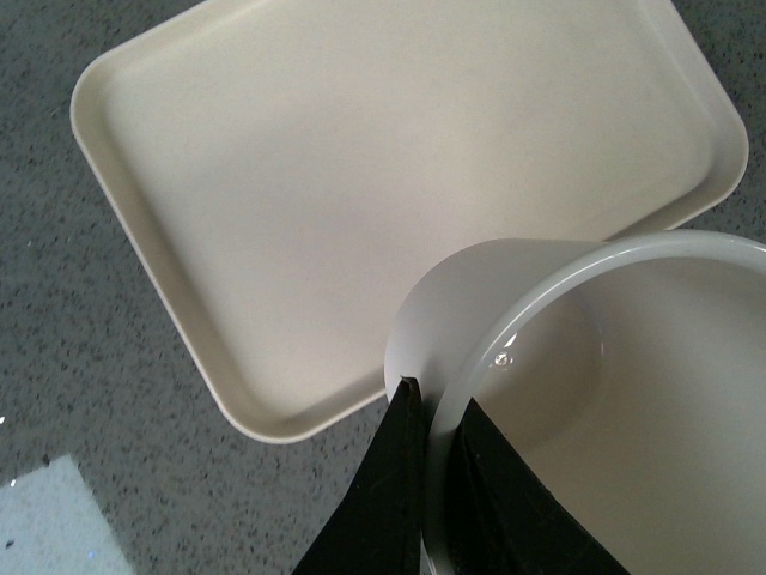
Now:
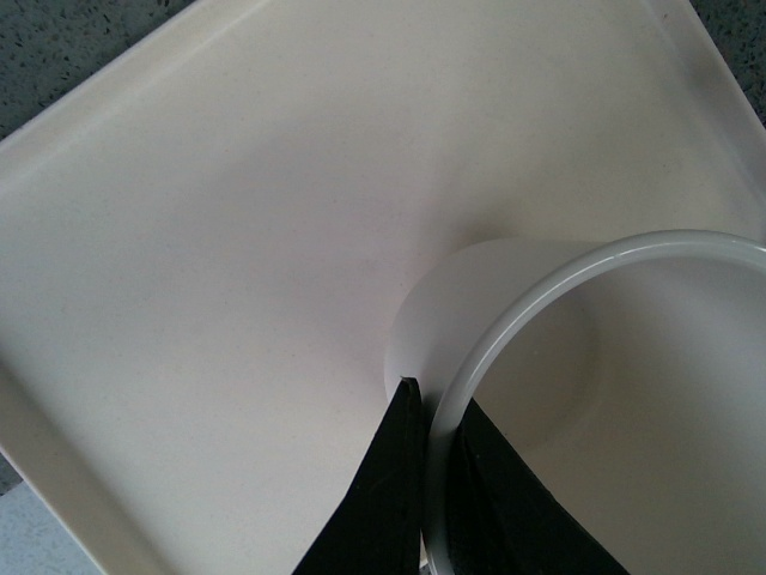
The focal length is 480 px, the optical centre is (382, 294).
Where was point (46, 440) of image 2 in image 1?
[165, 240]
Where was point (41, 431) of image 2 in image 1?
[162, 233]
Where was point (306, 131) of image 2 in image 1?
[384, 47]
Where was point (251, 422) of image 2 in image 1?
[317, 246]
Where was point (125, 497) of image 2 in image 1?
[214, 291]
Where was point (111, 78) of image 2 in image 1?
out of view
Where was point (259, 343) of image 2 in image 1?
[331, 188]
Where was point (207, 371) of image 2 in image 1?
[290, 205]
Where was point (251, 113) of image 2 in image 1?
[347, 31]
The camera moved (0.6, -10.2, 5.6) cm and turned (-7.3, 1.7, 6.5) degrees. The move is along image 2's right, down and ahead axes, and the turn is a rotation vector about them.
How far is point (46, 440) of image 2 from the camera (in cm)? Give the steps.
In image 1: (165, 240)
Lens distortion: small
Without the rotation = (165, 240) rotated by (7.3, -1.7, -6.5) degrees = (135, 203)
Parallax in y = 203 - 440 = -237 px
Pixels from centre = 203 - 294 = -91 px
Depth = (focal length * move down - pixels from centre * move ahead) / parallax = (480 * (-10.2) - (-91) * 5.6) / (-237) = (-4896 - (-509.6)) / (-237) = -4386.4 / (-237) = 18.5 cm
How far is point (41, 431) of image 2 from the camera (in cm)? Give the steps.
In image 1: (162, 233)
Lens distortion: small
Without the rotation = (162, 233) rotated by (7.3, -1.7, -6.5) degrees = (130, 196)
Parallax in y = 196 - 431 = -235 px
Pixels from centre = 196 - 294 = -98 px
Depth = (focal length * move down - pixels from centre * move ahead) / parallax = (480 * (-10.2) - (-98) * 5.6) / (-235) = (-4896 - (-548.8)) / (-235) = -4347.2 / (-235) = 18.5 cm
